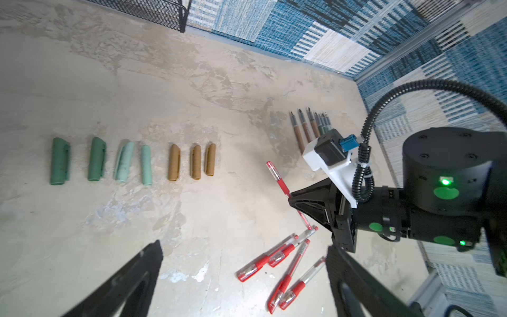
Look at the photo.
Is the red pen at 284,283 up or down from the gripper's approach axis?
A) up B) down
B
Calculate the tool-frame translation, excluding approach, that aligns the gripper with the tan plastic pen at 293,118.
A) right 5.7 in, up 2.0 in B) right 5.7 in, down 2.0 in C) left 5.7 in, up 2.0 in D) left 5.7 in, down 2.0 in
B
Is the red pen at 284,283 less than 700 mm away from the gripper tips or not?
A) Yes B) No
A
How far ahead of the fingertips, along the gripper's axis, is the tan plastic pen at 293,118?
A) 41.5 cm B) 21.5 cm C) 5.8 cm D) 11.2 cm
A
